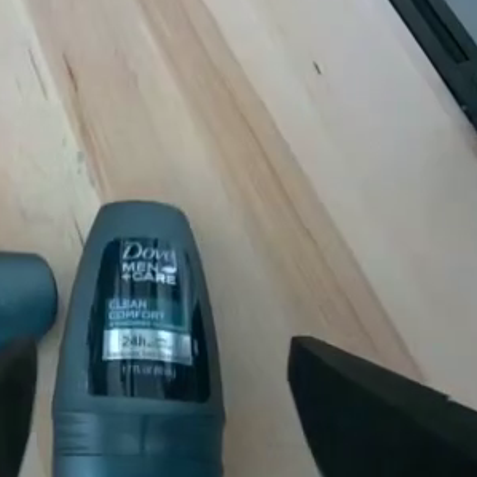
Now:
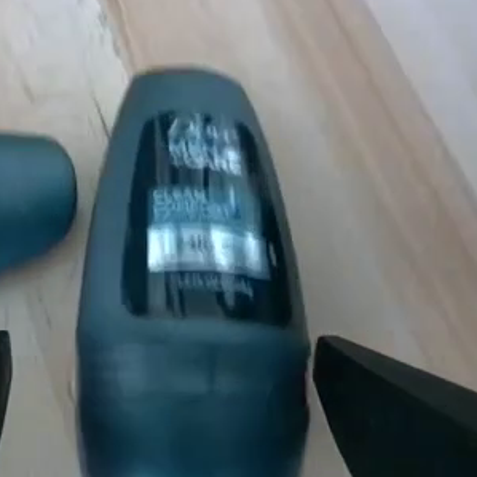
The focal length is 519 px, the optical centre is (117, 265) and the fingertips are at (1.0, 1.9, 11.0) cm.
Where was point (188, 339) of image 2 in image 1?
[135, 412]
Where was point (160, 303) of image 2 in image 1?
[116, 385]
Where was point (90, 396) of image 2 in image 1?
[60, 456]
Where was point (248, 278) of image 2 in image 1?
[177, 365]
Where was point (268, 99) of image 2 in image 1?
[209, 217]
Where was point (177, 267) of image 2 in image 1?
[127, 357]
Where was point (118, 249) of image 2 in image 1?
[85, 343]
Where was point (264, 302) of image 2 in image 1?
[189, 383]
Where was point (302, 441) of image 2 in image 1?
out of view
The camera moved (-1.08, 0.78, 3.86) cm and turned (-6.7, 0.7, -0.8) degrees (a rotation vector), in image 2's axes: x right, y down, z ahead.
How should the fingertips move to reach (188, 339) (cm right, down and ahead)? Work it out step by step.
Same point in image 1: (135, 412)
Lens distortion: small
Corrected for the turn = (135, 412) rotated by (6.7, -0.7, 0.8) degrees = (127, 348)
Disparity in x = 127 - 188 = -61 px
Pixels from centre = 127 - 117 = 10 px
Depth = (focal length * move right - pixels from centre * move ahead) / disparity = (519 * (-1.08) - 10 * 3.86) / (-61) = (-560.52 - 38.6) / (-61) = -599.12 / (-61) = 9.8 cm
Right of the camera = (x - centre x) * depth / focal length = (188 - 117) * 9.8 / 519 = 1.3 cm
Down from the camera = (y - centre y) * depth / focal length = (339 - 265) * 9.8 / 519 = 1.4 cm
From the fingertips = (right, down, depth) - fingertips = (1.3, 1.4, 9.8) - (1.0, 1.9, 11.0) = (0.3, -0.5, -1.2) cm
Between the fingers? yes
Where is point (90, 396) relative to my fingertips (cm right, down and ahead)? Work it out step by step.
Same point in image 1: (60, 456)
Lens distortion: small
Corrected for the turn = (60, 456) rotated by (6.7, -0.7, 0.8) degrees = (54, 389)
Disparity in x = 54 - 90 = -36 px
Pixels from centre = 54 - 117 = -63 px
Depth = (focal length * move right - pixels from centre * move ahead) / disparity = (519 * (-1.08) - (-63) * 3.86) / (-36) = (-560.52 - (-243.18)) / (-36) = -317.34 / (-36) = 8.8 cm
Right of the camera = (x - centre x) * depth / focal length = (90 - 117) * 8.8 / 519 = -0.5 cm
Down from the camera = (y - centre y) * depth / focal length = (396 - 265) * 8.8 / 519 = 2.2 cm
From the fingertips = (right, down, depth) - fingertips = (-0.5, 2.2, 8.8) - (1.0, 1.9, 11.0) = (-1.5, 0.3, -2.2) cm
Between the fingers? yes
